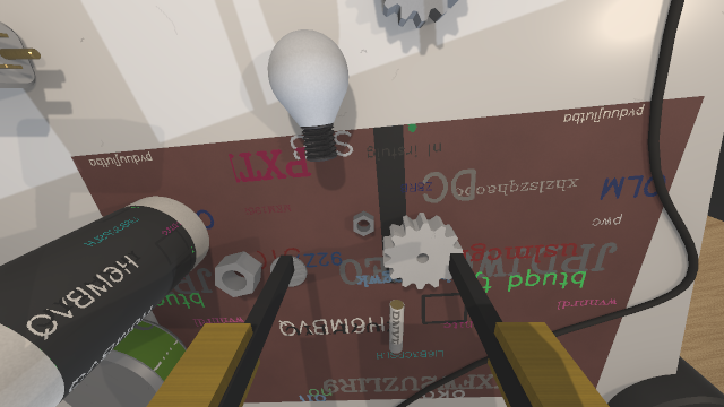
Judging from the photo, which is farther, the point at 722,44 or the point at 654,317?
the point at 654,317

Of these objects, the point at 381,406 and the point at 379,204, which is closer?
the point at 379,204

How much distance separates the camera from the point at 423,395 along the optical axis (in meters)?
0.233

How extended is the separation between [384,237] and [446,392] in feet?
0.552

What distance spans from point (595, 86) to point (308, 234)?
181 millimetres

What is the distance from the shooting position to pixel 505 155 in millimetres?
153

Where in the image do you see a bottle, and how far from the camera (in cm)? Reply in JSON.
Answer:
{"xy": [88, 295], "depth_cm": 10.8}

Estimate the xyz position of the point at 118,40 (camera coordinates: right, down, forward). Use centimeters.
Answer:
(-12.5, -8.4, 13.7)

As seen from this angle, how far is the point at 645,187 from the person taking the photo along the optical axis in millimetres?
158

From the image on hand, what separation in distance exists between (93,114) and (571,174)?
0.913 feet

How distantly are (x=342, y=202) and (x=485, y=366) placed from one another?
0.611ft

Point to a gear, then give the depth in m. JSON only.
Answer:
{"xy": [419, 243], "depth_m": 0.161}

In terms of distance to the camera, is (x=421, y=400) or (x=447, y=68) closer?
(x=447, y=68)

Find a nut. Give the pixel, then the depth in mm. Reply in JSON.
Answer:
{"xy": [361, 228], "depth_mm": 171}

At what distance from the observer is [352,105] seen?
0.479ft

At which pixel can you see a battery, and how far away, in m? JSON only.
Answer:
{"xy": [396, 326], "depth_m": 0.194}

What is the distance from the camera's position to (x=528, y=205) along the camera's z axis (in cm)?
16.5

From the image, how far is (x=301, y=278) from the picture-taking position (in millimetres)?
190

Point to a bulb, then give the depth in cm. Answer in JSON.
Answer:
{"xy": [310, 86], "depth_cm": 11.0}

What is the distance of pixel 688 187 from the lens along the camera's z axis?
157 mm

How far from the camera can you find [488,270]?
0.185 metres

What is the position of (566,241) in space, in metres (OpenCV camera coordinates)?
(0.133, 0.025, 0.174)

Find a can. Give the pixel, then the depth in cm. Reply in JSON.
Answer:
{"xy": [130, 370], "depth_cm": 18.5}
